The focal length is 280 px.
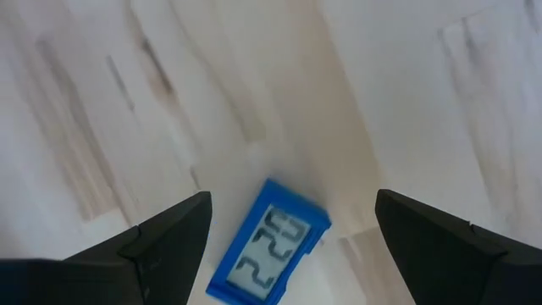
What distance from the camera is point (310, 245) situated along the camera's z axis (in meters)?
0.13

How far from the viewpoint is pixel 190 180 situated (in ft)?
0.47

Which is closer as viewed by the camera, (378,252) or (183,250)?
(183,250)

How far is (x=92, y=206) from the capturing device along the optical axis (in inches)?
5.81

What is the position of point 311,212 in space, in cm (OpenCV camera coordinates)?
(1.8, 2.6, 12.7)

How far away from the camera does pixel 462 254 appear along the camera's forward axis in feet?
0.21

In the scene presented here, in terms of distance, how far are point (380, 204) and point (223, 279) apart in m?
0.08

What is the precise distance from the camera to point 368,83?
0.13 metres

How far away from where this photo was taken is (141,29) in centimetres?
12.9

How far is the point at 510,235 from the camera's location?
13.7cm

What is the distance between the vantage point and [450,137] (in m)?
0.13

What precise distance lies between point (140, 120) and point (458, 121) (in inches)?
6.10

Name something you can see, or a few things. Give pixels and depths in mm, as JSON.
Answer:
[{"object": "pale display", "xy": [267, 253], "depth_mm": 132}]

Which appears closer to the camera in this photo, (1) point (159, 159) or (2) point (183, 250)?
(2) point (183, 250)

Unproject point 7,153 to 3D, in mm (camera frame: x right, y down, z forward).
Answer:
(-142, -1, 145)

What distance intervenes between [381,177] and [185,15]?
0.399 feet

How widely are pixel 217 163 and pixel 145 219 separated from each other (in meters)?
0.05
